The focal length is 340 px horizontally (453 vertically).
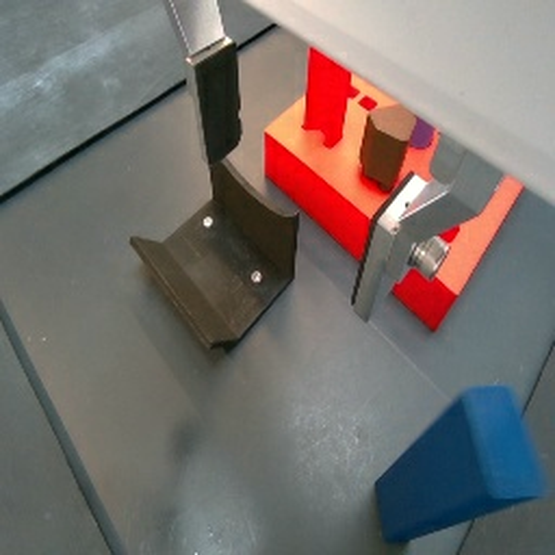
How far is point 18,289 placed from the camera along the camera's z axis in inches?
13.40

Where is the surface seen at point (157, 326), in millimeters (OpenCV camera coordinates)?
(-109, 35, 323)

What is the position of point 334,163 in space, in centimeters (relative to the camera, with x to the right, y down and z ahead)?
(6.5, -8.8, 34.6)

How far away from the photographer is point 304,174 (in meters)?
0.357

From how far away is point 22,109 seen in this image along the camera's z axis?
39.3 centimetres

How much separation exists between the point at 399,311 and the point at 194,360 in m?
0.200

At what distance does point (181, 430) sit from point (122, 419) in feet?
0.168

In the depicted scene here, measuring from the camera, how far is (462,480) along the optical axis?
0.466 ft

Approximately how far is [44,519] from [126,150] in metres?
0.318

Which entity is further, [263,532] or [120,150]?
[120,150]

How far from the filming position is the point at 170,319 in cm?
32.6

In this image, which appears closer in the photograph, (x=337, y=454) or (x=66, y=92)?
(x=337, y=454)

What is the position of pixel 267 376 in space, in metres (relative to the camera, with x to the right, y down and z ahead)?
(-0.003, 0.066, 0.302)

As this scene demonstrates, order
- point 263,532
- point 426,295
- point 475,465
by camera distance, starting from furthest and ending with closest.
point 426,295
point 263,532
point 475,465

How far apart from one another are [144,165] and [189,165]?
0.185ft

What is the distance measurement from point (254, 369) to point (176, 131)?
0.899 feet

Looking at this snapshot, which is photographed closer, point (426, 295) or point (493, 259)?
point (426, 295)

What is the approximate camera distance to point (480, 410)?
0.137 metres

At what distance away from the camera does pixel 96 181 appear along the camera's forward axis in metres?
0.406

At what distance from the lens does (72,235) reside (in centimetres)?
37.1

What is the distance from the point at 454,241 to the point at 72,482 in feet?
1.145

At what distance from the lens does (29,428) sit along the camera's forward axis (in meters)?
0.263

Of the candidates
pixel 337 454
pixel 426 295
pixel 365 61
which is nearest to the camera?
pixel 365 61
